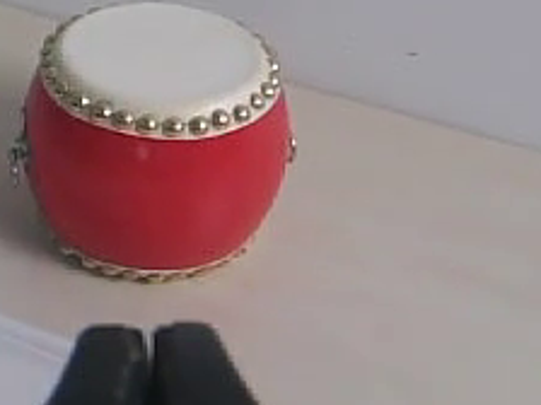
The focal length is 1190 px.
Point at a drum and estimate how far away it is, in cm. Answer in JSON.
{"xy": [155, 148], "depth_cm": 53.6}
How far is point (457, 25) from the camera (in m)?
0.688
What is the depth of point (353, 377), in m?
0.541
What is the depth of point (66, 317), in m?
0.564
